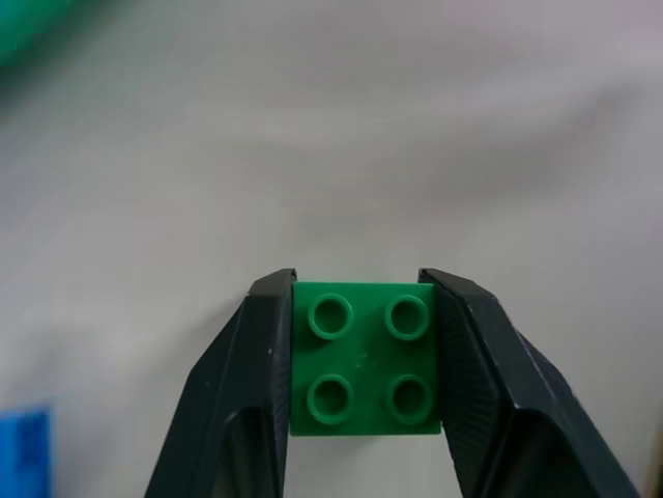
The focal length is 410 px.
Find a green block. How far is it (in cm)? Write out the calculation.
Pixel: (365, 359)
Opposite edges: (365, 283), (365, 435)
Apparent span = 435 − 283 = 152 px
True span ≈ 3.0 cm
Distance from the camera = focal length × true span / apparent span = 410 × 3.0 / 152 = 8.1 cm
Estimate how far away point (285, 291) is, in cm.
8.2
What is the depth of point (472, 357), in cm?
6.7
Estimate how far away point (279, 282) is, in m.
0.087
